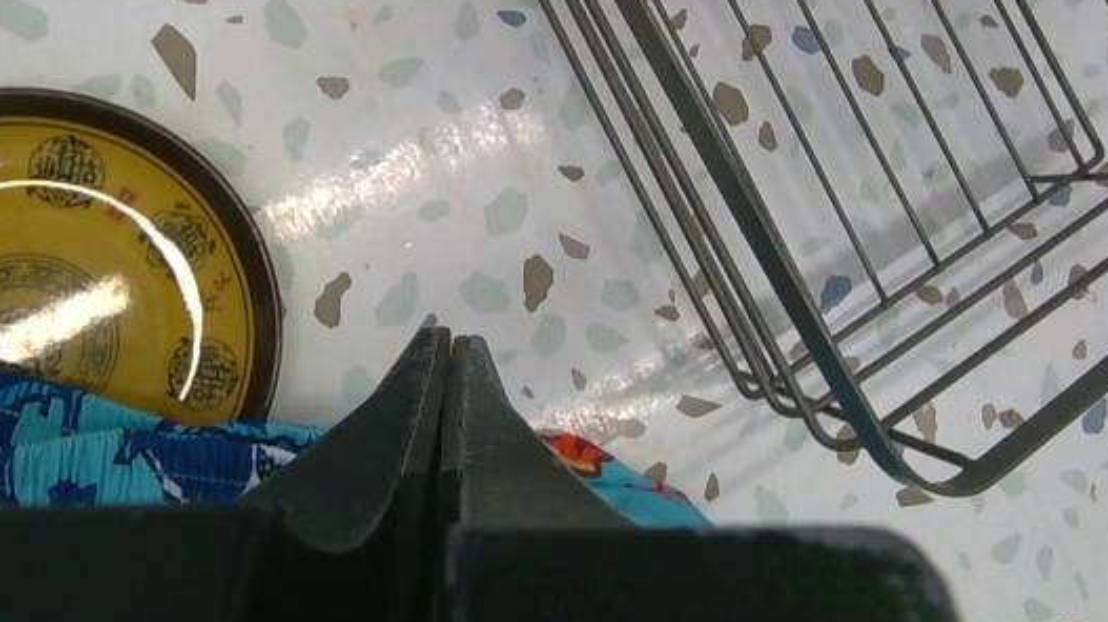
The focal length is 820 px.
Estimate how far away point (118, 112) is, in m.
0.253
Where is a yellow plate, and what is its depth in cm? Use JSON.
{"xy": [32, 230], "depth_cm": 25.5}
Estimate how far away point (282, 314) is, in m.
0.276
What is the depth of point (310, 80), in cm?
28.9
